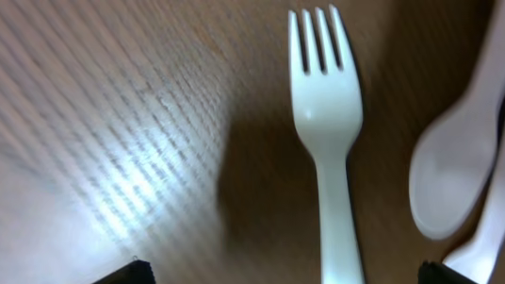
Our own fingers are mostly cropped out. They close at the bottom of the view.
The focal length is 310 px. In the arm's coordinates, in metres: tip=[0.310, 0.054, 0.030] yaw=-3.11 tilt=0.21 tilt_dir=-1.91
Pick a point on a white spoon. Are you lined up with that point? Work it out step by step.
White spoon: pixel (455, 149)
Going straight down, the gripper lands at: (273, 222)
Error right in the image ~ 0.077 m
Error up in the image ~ 0.034 m
Image right, in the arm's axes = (cos(yaw), sin(yaw)) = (cos(-3.11), sin(-3.11)) = (-1.000, -0.032)
Image up, in the arm's axes = (-sin(yaw), cos(yaw)) = (0.032, -1.000)
Move = error right * image right + error up * image up = 0.077 * (-1.000, -0.032) + 0.034 * (0.032, -1.000) = (-0.076, -0.036) m
Target = tip + move = (0.310, 0.054) + (-0.076, -0.036) = (0.234, 0.018) m
Distance to move = sqrt((-0.076)**2 + (-0.036)**2) = 0.084 m
Lined up (within 0.02 m)? 0.084 >= 0.02, so no
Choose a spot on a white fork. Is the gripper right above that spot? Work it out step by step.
White fork: pixel (325, 91)
Going straight down, the gripper lands at: (273, 222)
Error right in the image ~ 0.019 m
Error up in the image ~ 0.056 m
Image right, in the arm's axes = (cos(yaw), sin(yaw)) = (cos(-3.11), sin(-3.11)) = (-1.000, -0.032)
Image up, in the arm's axes = (-sin(yaw), cos(yaw)) = (0.032, -1.000)
Move = error right * image right + error up * image up = 0.019 * (-1.000, -0.032) + 0.056 * (0.032, -1.000) = (-0.017, -0.057) m
Target = tip + move = (0.310, 0.054) + (-0.017, -0.057) = (0.293, -0.003) m
Distance to move = sqrt((-0.017)**2 + (-0.057)**2) = 0.059 m
Lined up (within 0.02 m)? 0.059 >= 0.02, so no
